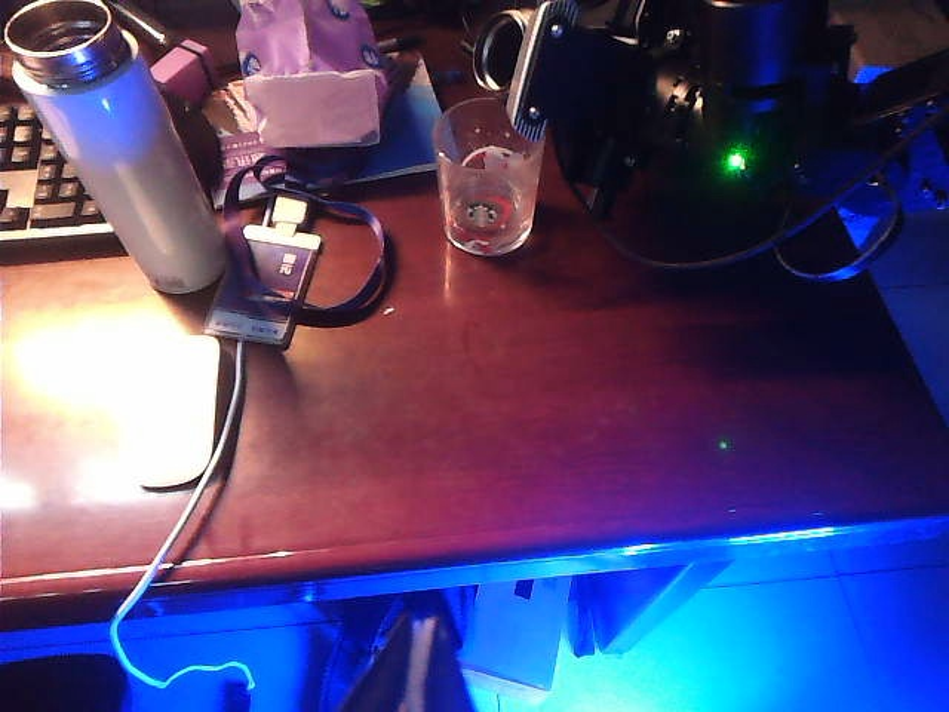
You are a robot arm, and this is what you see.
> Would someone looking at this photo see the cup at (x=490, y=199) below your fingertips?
No
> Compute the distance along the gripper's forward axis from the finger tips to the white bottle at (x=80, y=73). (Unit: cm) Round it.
Approximately 32 centimetres
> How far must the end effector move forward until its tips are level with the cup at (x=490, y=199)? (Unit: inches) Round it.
Approximately 16 inches
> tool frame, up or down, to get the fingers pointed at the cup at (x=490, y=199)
Down
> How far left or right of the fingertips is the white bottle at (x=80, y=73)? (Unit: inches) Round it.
8 inches left
